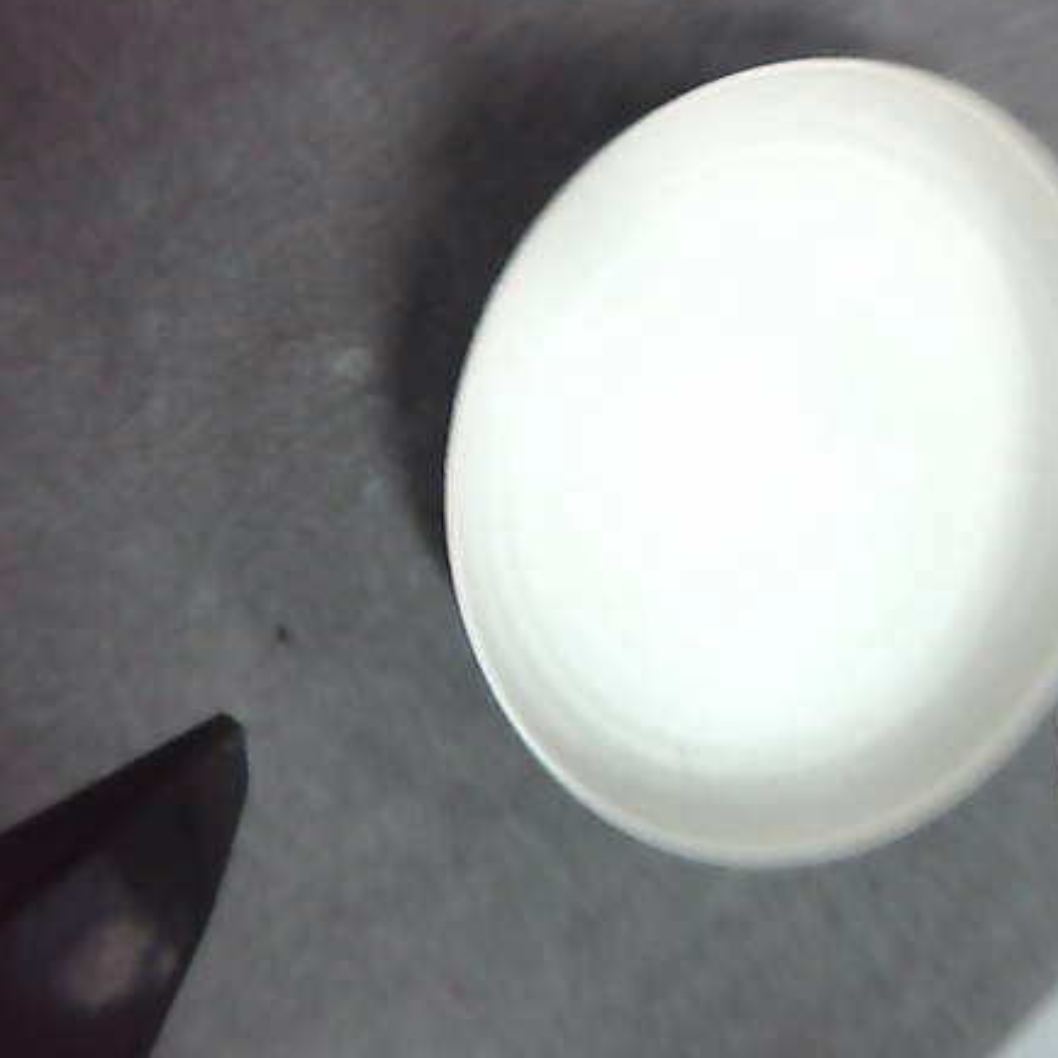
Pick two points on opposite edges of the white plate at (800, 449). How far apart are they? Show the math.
True size ≈ 20.8 cm
Edges: (794, 62), (794, 864)
Size in pixels = 864 - 62 = 802 px
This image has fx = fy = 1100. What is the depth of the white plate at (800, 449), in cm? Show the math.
Depth = focal length * true size / size in pixels = 1100 * 20.8 / 802 = 28.5 cm
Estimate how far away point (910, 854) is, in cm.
35.0
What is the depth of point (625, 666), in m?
0.304
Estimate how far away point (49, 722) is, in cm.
25.9
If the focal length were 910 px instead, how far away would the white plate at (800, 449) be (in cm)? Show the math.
Depth = focal length * true size / size in pixels = 910 * 20.8 / 802 = 23.6 cm
